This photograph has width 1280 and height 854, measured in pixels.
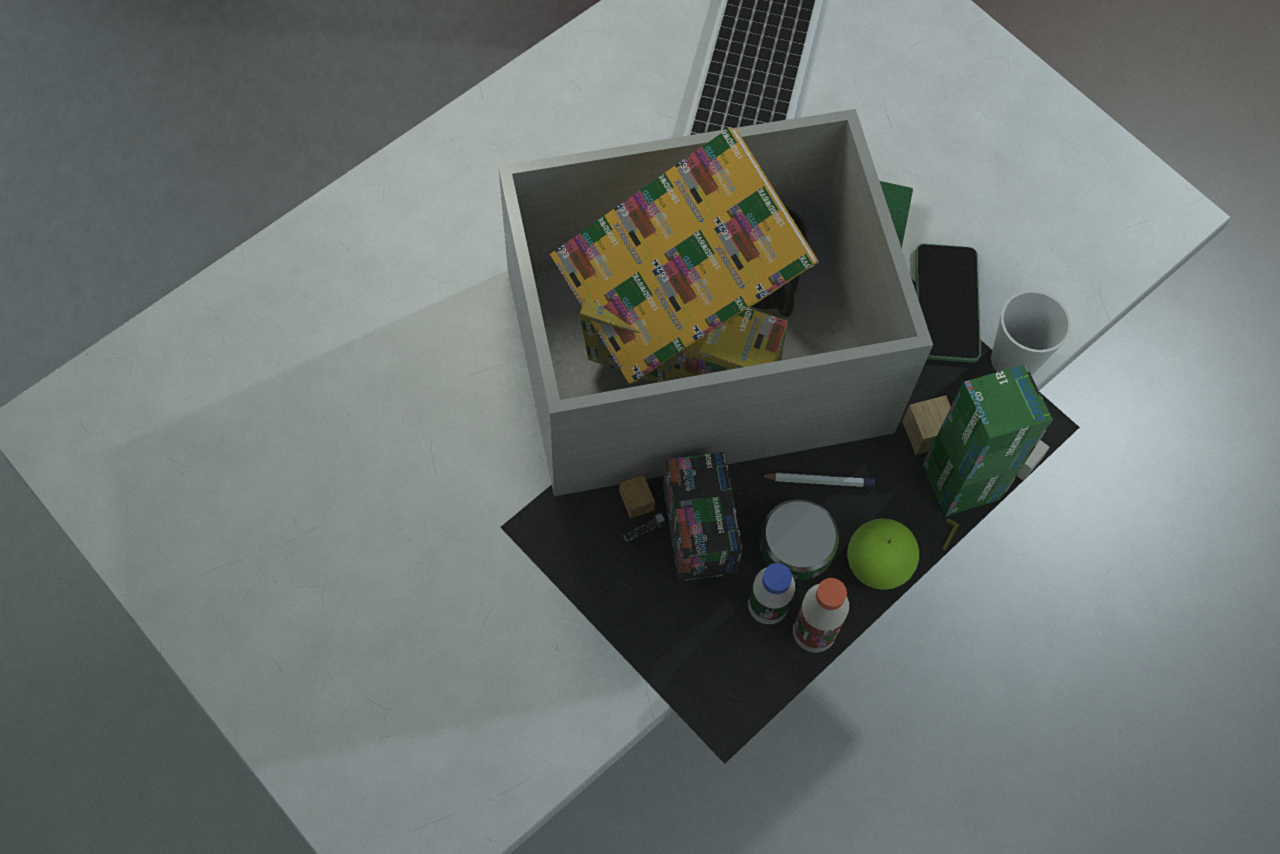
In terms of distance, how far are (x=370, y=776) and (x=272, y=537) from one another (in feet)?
0.958

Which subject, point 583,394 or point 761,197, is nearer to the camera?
point 761,197

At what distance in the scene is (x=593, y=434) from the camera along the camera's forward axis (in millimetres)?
1620

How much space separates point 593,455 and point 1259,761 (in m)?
1.300

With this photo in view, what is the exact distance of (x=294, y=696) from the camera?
5.400 feet

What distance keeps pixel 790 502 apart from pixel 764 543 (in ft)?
0.185

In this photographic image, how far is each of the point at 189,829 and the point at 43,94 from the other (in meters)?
1.366

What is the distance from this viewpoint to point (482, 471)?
5.776ft

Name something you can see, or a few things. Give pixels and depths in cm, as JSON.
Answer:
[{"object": "can", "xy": [799, 538], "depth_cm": 170.1}, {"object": "bolt", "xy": [646, 527], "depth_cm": 172.6}]

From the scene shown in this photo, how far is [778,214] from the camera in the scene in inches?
61.91

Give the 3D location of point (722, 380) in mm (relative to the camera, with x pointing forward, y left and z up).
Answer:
(1572, -83, 47)

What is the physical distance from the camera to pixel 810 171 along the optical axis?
1791mm

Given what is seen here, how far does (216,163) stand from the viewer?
9.023ft

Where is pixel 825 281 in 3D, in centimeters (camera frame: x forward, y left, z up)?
(187.5, -22.4, 17.6)

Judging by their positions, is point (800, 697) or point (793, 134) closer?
point (793, 134)

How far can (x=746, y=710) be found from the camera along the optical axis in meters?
1.655

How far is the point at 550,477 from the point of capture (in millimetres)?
1754
